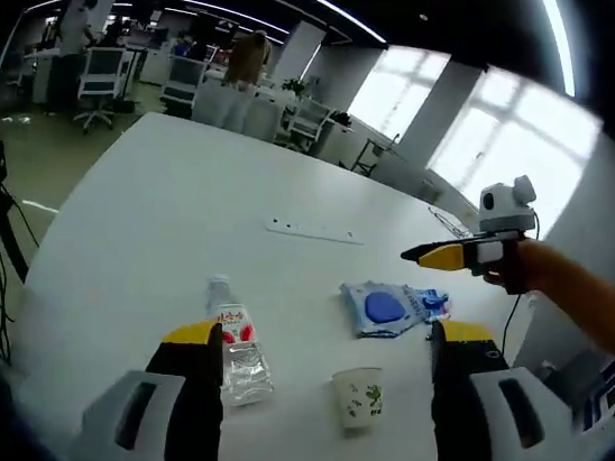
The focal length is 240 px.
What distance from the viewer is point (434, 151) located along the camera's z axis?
2.584 metres

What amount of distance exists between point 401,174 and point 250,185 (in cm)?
145.4

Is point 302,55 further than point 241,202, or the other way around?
point 302,55

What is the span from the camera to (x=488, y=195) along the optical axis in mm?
241

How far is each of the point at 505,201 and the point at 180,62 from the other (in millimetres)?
2854

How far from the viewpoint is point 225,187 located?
563 millimetres

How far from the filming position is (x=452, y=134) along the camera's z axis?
2394mm

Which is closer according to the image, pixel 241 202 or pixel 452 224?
pixel 241 202

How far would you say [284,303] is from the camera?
0.378 m

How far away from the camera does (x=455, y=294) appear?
67.3cm

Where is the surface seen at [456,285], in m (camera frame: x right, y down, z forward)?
(0.544, 0.211, 0.732)

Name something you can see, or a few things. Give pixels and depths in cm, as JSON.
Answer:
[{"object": "wipes pack", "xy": [388, 307], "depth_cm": 45.9}, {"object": "paper cup", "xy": [357, 396], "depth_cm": 23.4}, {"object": "white tabletop", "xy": [164, 201], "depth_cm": 41.9}, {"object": "power strip", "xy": [312, 230], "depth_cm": 59.4}]

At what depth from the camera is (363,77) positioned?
13.127 feet

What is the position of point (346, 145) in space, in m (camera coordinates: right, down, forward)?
(0.594, -1.336, 3.500)

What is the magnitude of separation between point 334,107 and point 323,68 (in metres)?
1.781

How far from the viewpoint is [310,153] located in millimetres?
3595

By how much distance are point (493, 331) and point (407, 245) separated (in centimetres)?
47.5

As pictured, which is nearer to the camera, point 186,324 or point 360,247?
point 186,324
